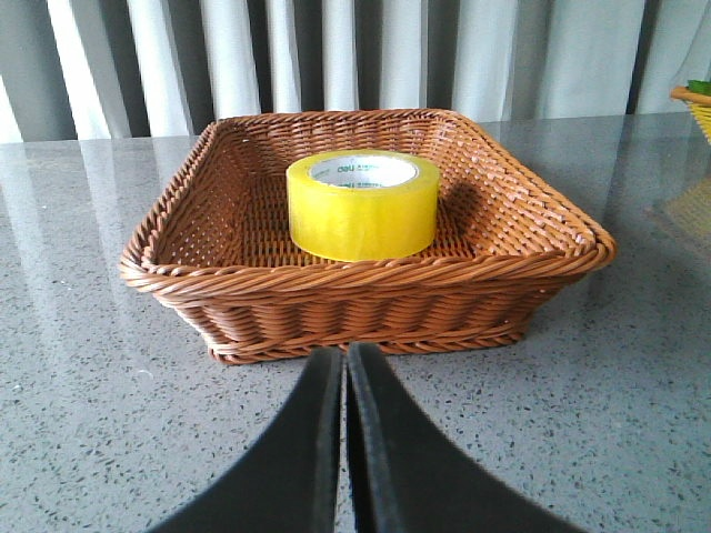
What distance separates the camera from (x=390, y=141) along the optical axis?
0.542 meters

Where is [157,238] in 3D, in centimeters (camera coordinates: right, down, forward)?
(-10.4, -0.2, 28.7)

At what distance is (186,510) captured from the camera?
0.062 m

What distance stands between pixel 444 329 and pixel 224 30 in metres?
0.554

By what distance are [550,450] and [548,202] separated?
0.147 metres

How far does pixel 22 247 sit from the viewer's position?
0.431 m

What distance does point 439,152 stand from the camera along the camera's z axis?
0.523 metres

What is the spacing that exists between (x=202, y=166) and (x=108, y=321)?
13.4 centimetres

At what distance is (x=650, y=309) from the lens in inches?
13.16

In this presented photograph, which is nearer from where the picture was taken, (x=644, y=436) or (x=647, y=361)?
(x=644, y=436)

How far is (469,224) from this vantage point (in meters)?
0.408

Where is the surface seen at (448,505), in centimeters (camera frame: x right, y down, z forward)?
(1.0, 3.0, 6.2)

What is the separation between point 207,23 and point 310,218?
1.490 feet

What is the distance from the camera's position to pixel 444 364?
0.290m

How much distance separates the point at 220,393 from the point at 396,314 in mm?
96

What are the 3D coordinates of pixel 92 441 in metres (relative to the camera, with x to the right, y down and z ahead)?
(-0.118, 0.090, 0.247)

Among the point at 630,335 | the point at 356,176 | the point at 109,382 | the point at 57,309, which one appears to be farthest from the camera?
the point at 356,176

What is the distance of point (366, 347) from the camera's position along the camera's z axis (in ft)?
0.346

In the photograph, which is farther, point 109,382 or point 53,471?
point 109,382

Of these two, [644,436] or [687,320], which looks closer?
[644,436]

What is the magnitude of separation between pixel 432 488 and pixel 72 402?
25.7cm

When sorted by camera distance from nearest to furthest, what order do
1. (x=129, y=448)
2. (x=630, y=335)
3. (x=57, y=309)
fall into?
1. (x=129, y=448)
2. (x=630, y=335)
3. (x=57, y=309)

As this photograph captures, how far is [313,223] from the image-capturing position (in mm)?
365
